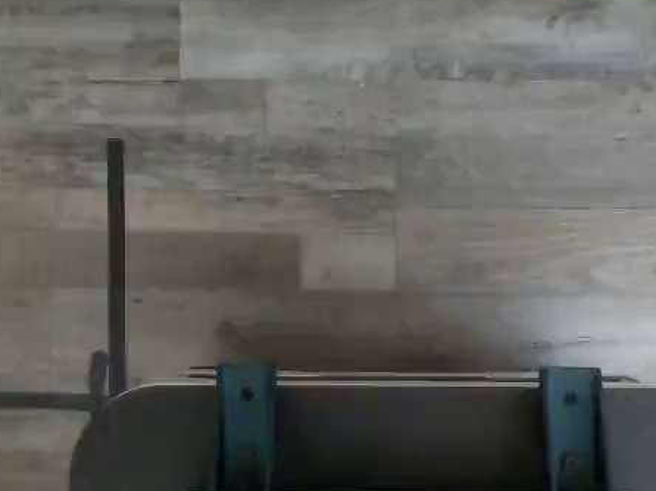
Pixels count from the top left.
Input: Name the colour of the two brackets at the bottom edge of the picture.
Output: Dark teal blue
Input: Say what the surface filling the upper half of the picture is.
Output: It is a floor of wood-look planks.
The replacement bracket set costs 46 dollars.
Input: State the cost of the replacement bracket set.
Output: The replacement bracket set costs 46 dollars.
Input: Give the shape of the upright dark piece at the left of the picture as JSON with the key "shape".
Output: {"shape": "long, thin straight bar"}
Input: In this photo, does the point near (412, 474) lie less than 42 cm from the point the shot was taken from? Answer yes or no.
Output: no
